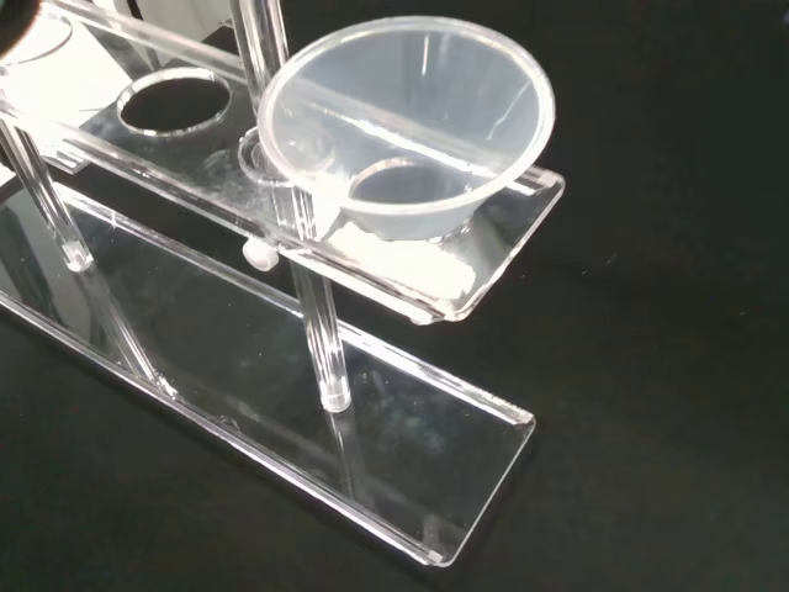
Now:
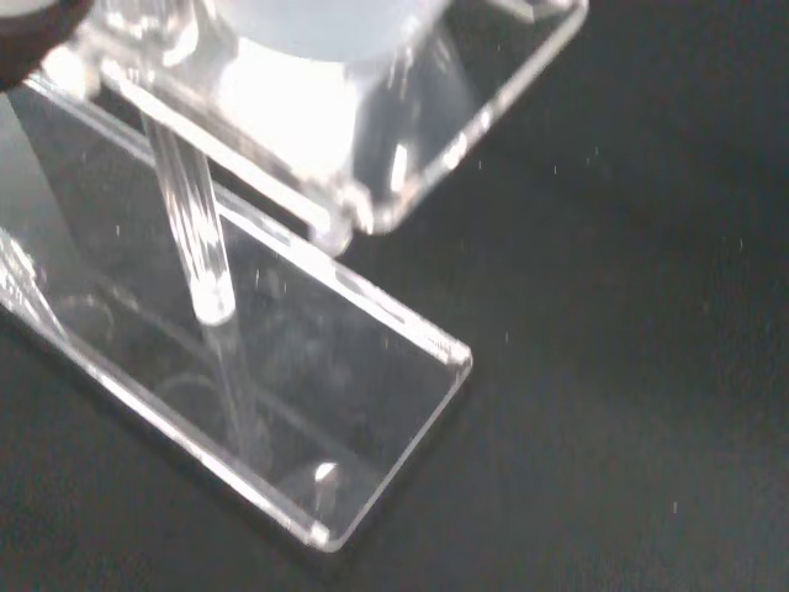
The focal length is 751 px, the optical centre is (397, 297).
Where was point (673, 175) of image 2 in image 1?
[678, 265]
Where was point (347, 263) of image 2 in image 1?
[429, 361]
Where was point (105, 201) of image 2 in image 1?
[248, 335]
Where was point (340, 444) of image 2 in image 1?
[441, 491]
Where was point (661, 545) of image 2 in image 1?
[701, 545]
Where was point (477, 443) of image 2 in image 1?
[546, 482]
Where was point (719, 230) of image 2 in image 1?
[720, 302]
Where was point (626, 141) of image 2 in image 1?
[636, 243]
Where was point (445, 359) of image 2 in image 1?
[514, 421]
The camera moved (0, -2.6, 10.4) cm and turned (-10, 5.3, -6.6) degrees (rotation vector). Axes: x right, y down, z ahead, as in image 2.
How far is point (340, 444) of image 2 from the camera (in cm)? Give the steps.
Same point in image 1: (441, 491)
Lens distortion: small
With the camera's turn undone = (441, 491) rotated by (10, -5.3, 6.6) degrees = (357, 356)
Parallax in y = 356 - 444 = -88 px
Pixels from centre = 356 - 297 = 59 px
Depth = (focal length · move down - pixels from centre · move ahead) / parallax = (751 · (-2.6) - 59 · 10.4) / (-88) = (-1952.6 - 613.6) / (-88) = -2566.2 / (-88) = 29.2 cm
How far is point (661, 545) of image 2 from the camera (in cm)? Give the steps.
Same point in image 1: (701, 545)
Lens distortion: small
With the camera's turn undone = (701, 545) rotated by (10, -5.3, 6.6) degrees = (591, 428)
Parallax in y = 428 - 545 = -117 px
Pixels from centre = 428 - 297 = 131 px
Depth = (focal length · move down - pixels from centre · move ahead) / parallax = (751 · (-2.6) - 131 · 10.4) / (-117) = (-1952.6 - 1362.4) / (-117) = -3315 / (-117) = 28.3 cm
